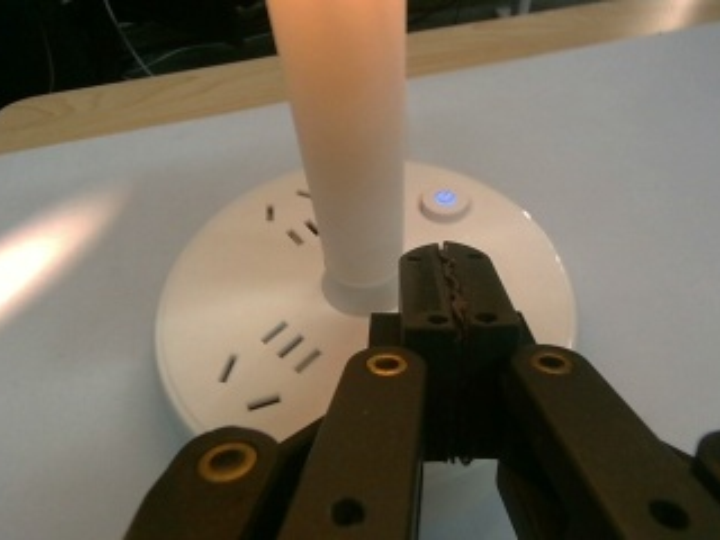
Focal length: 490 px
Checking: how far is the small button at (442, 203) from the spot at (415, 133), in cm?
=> about 9.3 cm
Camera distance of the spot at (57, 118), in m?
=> about 0.300 m
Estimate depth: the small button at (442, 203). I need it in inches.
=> about 6.0 in
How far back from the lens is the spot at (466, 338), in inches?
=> about 2.9 in
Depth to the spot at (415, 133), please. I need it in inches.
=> about 9.2 in
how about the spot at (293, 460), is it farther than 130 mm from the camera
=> no
